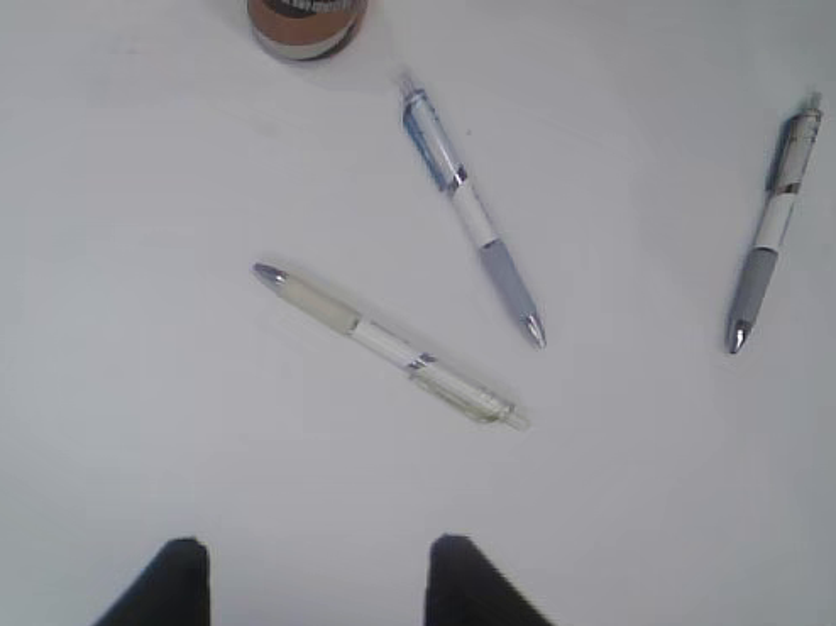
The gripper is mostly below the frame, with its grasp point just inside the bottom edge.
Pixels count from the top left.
Operator: gripper to the blue-grey pen at pixel [422, 119] move?? left right up down fwd back
A: right: 53 millimeters, then down: 45 millimeters, then forward: 317 millimeters
B: left: 53 millimeters, then up: 45 millimeters, then forward: 317 millimeters
C: right: 53 millimeters, then up: 45 millimeters, then forward: 317 millimeters
D: left: 53 millimeters, then down: 45 millimeters, then forward: 317 millimeters
Robot: C
